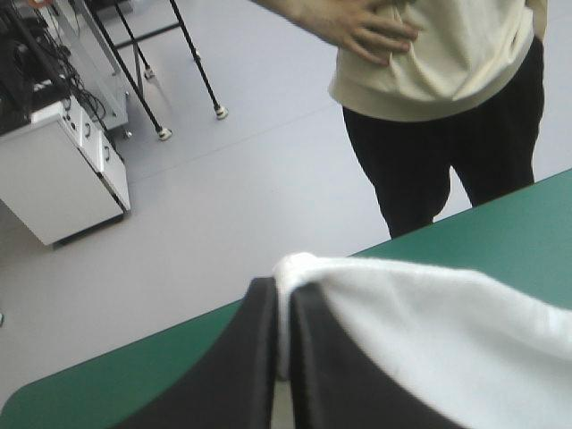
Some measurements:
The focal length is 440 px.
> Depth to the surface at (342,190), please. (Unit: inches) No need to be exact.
Estimated at 74in.
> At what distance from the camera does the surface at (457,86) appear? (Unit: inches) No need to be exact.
Maybe 27in.
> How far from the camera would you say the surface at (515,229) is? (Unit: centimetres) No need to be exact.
About 57cm.
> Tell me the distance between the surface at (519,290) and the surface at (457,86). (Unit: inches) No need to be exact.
It's about 13in.
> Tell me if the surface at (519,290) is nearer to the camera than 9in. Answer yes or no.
no
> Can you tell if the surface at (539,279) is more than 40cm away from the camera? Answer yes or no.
yes
